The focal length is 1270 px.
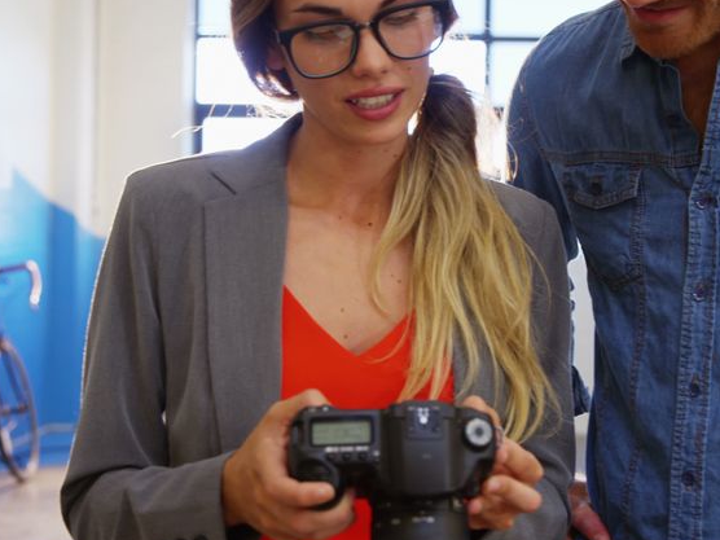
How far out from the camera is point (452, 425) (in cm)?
108

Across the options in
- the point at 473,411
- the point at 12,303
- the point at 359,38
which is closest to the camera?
the point at 473,411

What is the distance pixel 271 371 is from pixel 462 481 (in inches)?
12.0

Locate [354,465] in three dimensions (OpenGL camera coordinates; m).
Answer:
(0.00, -0.16, -1.07)

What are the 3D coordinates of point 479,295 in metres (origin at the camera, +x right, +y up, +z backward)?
(0.13, -0.03, -1.39)

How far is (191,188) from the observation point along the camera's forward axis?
4.61 ft

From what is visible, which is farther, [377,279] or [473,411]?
[377,279]

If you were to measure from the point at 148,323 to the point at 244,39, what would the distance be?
0.34 metres

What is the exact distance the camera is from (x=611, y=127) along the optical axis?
145cm

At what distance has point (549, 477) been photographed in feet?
4.55

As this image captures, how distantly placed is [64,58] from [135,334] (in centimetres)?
643

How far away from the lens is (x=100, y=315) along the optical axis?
1.37m

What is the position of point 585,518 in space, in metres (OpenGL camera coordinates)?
(0.26, -0.29, -1.46)

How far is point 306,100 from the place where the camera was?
4.60 feet

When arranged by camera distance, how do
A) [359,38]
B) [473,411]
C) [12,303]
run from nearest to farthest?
[473,411], [359,38], [12,303]

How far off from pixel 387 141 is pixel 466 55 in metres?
0.24

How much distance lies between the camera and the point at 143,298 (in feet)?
4.43

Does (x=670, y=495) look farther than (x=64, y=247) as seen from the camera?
No

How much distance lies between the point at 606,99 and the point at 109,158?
6608 mm

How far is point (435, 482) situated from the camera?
1.07 metres

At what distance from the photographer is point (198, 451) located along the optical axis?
4.36 feet

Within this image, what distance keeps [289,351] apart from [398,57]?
0.33m
